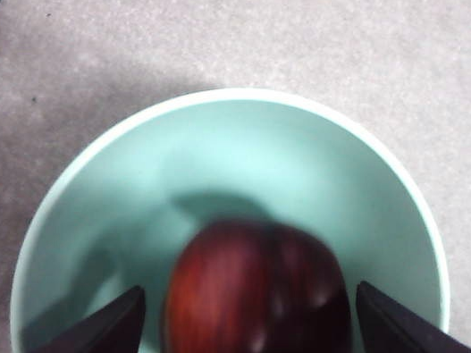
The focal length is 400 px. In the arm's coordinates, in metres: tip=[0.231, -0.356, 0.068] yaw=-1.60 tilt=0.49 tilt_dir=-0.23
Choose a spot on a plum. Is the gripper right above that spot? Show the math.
Plum: pixel (255, 323)
Where the gripper would land: (255, 295)
Gap right in the picture: about -0.003 m
Gap up in the picture: about -0.005 m
Picture right, in the arm's axes = (cos(yaw), sin(yaw)) = (cos(-1.60), sin(-1.60)) = (-0.029, -1.000)
Picture up, in the arm's axes = (-sin(yaw), cos(yaw)) = (1.000, -0.029)
Move = gap right * picture right + gap up * picture up = -0.003 * (-0.029, -1.000) + (-0.005) * (1.000, -0.029) = (-0.005, 0.003) m
New position = tip + move = (0.231, -0.356) + (-0.005, 0.003) = (0.226, -0.353) m
Distance to move = sqrt((-0.005)^2 + 0.003^2) = 0.006 m
Lined up (within 0.02 m)? 0.006 < 0.02, so yes
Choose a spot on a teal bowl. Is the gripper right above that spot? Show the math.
Teal bowl: pixel (227, 134)
Where the gripper would land: (255, 295)
Gap right in the picture: about -0.009 m
Gap up in the picture: about 0.052 m
Picture right, in the arm's axes = (cos(yaw), sin(yaw)) = (cos(-1.60), sin(-1.60)) = (-0.029, -1.000)
Picture up, in the arm's axes = (-sin(yaw), cos(yaw)) = (1.000, -0.029)
Move = gap right * picture right + gap up * picture up = -0.009 * (-0.029, -1.000) + 0.052 * (1.000, -0.029) = (0.052, 0.007) m
New position = tip + move = (0.231, -0.356) + (0.052, 0.007) = (0.283, -0.349) m
Distance to move = sqrt(0.052^2 + 0.007^2) = 0.052 m
Lined up (within 0.02 m)? 0.052 >= 0.02, so no
